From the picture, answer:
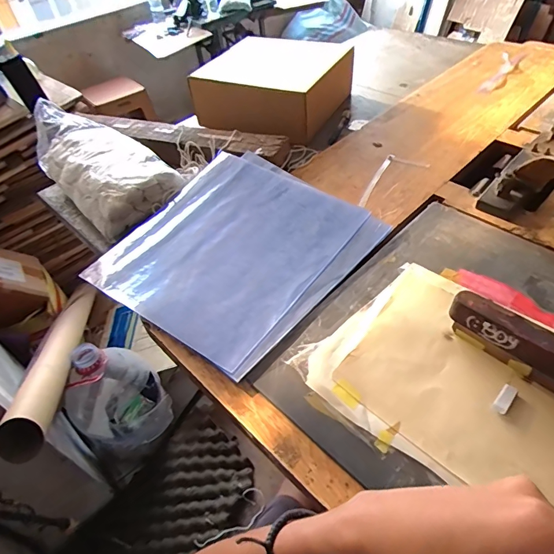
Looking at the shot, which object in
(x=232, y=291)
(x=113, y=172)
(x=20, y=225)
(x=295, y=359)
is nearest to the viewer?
(x=295, y=359)

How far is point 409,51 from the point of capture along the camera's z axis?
1093 millimetres

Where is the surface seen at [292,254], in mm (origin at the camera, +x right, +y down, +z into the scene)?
(20, -30, 533)

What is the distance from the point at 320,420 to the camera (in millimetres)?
395

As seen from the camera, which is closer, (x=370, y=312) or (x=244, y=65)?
(x=370, y=312)

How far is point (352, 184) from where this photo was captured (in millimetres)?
669

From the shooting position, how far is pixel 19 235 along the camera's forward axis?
150.2cm

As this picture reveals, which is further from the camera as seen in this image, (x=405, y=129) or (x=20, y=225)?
(x=20, y=225)

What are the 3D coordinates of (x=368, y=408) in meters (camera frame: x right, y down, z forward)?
(0.090, 0.130, 0.398)

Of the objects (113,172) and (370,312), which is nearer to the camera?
(370,312)

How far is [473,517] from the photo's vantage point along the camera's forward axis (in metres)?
0.197

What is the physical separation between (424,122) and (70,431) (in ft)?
4.210

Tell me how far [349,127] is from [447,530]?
761mm

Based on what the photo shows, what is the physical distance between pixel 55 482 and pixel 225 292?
797 mm

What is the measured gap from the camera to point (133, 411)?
1.141 meters

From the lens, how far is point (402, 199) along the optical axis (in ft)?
2.052

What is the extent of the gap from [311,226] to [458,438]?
1.024 ft

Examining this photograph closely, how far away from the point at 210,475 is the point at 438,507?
109.4cm

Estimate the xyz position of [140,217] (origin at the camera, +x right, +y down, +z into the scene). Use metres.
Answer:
(-0.220, -0.097, 0.651)

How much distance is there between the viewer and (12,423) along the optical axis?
67.8 cm

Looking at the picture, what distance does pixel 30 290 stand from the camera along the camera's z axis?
1314 mm

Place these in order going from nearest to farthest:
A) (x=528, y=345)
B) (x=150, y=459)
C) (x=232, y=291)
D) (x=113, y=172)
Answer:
(x=528, y=345) → (x=232, y=291) → (x=113, y=172) → (x=150, y=459)

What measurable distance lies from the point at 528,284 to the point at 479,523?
0.377 m
